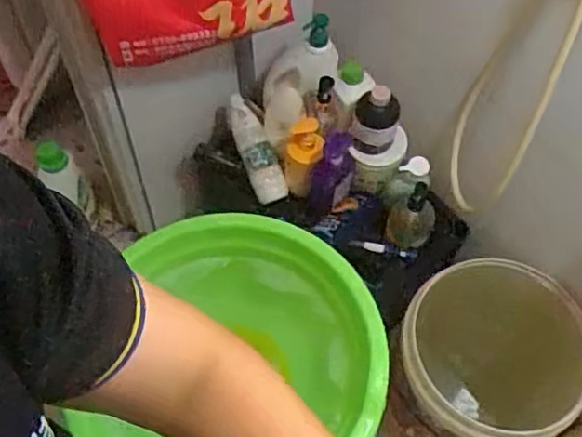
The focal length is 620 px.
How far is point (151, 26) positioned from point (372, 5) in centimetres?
50.4

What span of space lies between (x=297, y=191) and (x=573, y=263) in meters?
0.524

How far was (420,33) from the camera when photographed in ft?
3.969

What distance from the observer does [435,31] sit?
1.184m

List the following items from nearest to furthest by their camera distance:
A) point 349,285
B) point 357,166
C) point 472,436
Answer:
point 349,285 → point 472,436 → point 357,166

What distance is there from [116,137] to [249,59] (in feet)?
1.069

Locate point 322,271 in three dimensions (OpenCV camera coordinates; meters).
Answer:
(0.044, 0.075, 0.868)

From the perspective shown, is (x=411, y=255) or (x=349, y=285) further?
(x=411, y=255)

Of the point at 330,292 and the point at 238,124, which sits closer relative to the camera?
the point at 330,292

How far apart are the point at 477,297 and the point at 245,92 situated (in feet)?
2.123

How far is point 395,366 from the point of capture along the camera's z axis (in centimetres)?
112.6

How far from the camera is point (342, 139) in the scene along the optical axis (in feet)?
3.819

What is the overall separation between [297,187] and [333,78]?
22.5 cm

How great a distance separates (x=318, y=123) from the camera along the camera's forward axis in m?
1.174

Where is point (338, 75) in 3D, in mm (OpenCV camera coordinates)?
(90, -268, 1157)

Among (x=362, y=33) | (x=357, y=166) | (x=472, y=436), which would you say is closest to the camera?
(x=472, y=436)

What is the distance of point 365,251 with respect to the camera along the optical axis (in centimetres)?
121.9

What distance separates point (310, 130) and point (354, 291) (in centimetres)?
42.8

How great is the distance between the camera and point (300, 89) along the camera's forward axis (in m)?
1.238

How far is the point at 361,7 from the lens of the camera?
1261 mm

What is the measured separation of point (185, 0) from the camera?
0.907m

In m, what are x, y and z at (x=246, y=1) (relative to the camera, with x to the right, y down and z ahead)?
(-0.067, -0.328, 0.931)
